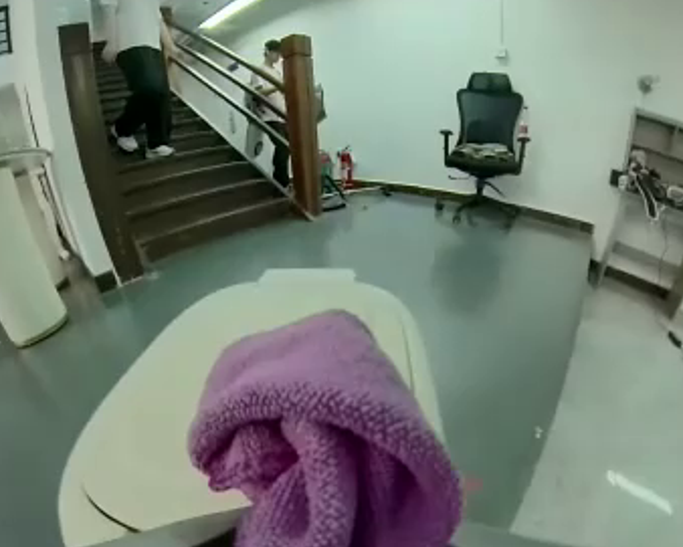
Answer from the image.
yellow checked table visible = No.
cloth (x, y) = [326, 489]
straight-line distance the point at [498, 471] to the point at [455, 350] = 0.39m.
